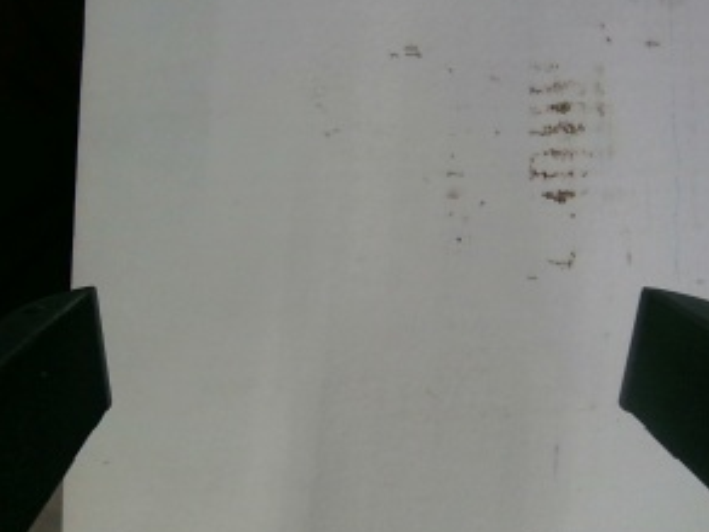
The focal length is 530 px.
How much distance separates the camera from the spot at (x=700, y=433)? 83 millimeters
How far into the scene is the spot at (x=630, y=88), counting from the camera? 280 millimeters
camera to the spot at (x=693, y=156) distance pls 282 millimeters
